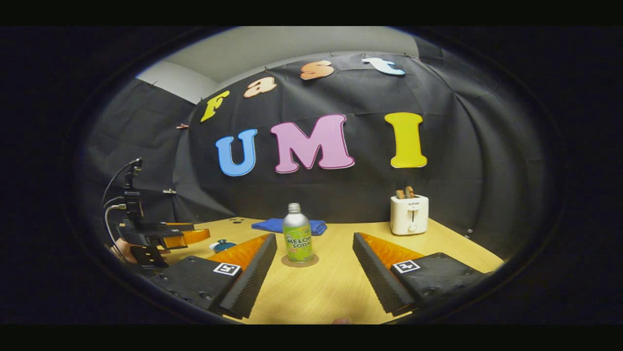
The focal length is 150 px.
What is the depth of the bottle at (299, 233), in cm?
34.4
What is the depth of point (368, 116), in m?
0.54
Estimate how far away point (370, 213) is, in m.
0.61
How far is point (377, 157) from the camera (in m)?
0.56
